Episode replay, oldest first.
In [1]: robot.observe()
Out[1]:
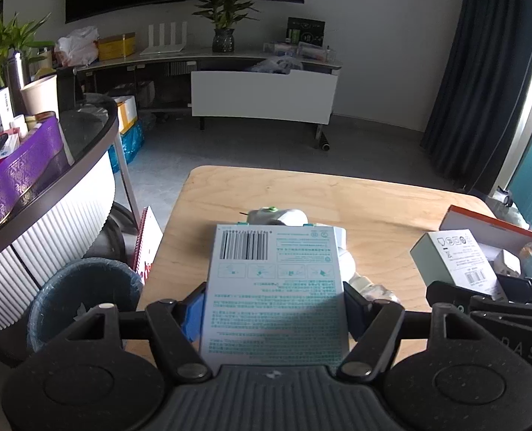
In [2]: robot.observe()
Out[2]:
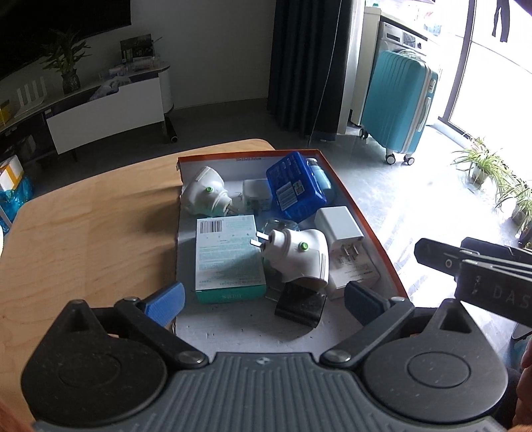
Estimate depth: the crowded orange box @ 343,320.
238 mm
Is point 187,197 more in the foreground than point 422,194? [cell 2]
Yes
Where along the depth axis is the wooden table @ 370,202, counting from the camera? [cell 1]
409 mm
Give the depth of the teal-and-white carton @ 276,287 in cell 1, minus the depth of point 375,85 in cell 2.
-1062 mm
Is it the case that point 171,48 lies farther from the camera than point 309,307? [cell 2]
Yes
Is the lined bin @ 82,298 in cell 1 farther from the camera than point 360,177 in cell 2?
No
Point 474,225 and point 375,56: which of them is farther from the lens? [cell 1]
Point 375,56
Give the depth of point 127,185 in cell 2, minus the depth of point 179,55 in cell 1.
-692 mm
